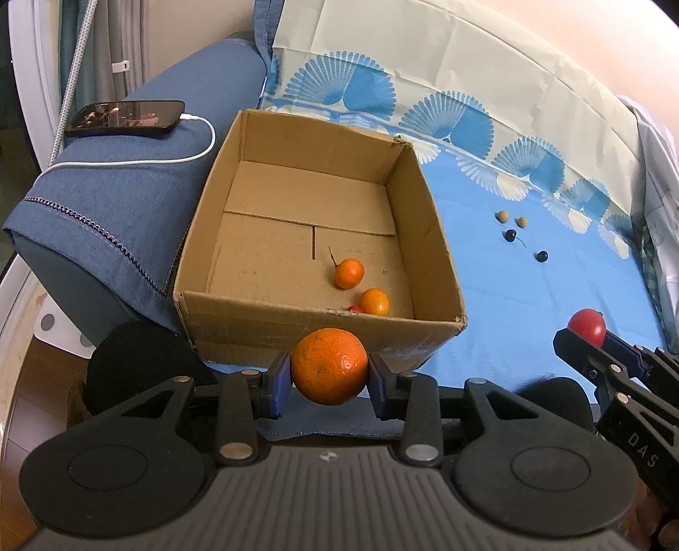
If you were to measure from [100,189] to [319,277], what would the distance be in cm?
29.0

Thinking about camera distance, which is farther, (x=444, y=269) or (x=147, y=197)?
(x=444, y=269)

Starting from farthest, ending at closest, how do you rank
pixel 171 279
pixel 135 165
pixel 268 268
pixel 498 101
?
pixel 498 101
pixel 268 268
pixel 171 279
pixel 135 165

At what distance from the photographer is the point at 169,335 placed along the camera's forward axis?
29.1cm

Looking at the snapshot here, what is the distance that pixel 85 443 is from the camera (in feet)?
0.161

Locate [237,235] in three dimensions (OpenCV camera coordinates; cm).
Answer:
(-13.0, -6.6, 42.0)

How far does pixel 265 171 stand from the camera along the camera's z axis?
504 millimetres

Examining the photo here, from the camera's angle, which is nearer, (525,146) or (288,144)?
(288,144)

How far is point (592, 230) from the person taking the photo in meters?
0.781

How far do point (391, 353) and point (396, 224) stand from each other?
24.3 centimetres

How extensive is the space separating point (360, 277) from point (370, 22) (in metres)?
0.621

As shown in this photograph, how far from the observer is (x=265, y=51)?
590 mm

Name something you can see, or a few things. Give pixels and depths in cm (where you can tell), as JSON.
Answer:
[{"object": "cardboard box", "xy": [296, 331]}, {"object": "blue sheet", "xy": [509, 296], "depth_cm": 51.7}, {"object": "orange", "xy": [329, 366], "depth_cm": 12.7}, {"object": "white cable", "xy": [186, 160]}, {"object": "blue padded armrest", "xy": [127, 190], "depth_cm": 26.7}, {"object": "phone", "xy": [125, 117], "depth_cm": 29.4}]

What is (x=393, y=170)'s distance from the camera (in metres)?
0.526

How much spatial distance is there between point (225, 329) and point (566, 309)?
659 mm

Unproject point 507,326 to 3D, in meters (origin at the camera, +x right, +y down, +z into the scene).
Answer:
(0.301, 0.074, 0.476)

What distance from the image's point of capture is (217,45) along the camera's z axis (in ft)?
1.811

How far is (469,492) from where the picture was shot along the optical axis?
0.045 meters
